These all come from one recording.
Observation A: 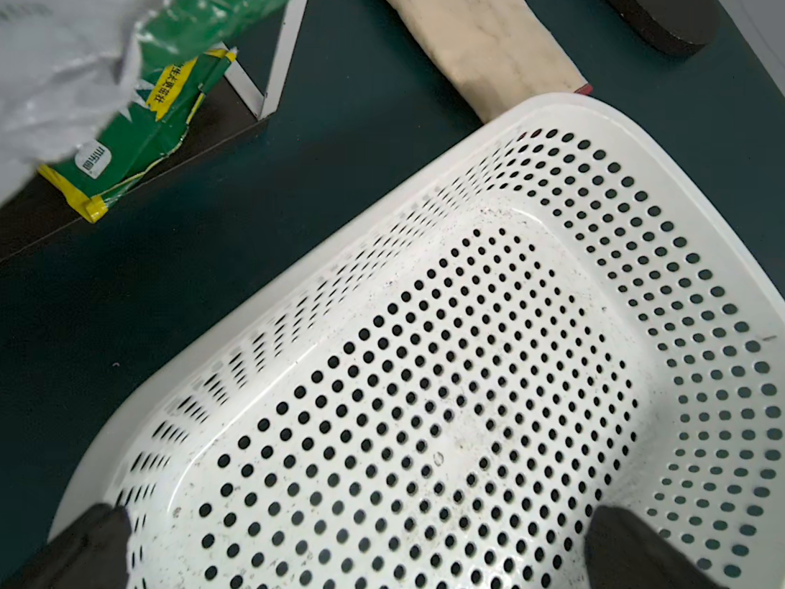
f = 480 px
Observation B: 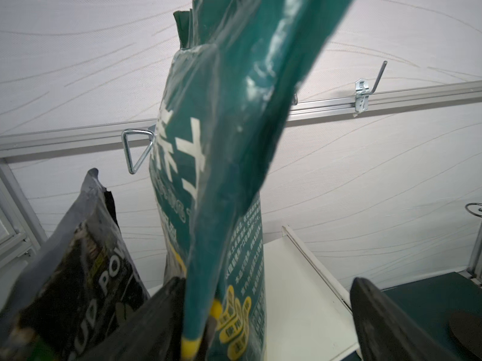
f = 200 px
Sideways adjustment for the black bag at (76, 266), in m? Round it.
0.10m to the left
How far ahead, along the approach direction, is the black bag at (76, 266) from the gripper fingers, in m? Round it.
0.01m
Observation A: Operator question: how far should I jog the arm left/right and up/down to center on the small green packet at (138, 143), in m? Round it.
0.10m to the left and 0.03m up
